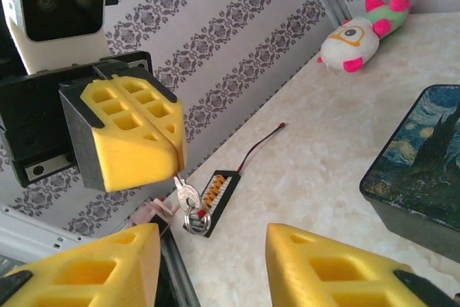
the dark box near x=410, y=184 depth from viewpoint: 31.6 cm.
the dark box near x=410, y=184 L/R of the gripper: Right.
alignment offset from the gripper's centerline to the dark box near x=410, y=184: Right by 20.8 cm / down by 12.2 cm.
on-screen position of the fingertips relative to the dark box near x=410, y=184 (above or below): Below.
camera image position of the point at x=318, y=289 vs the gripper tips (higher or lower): Lower.
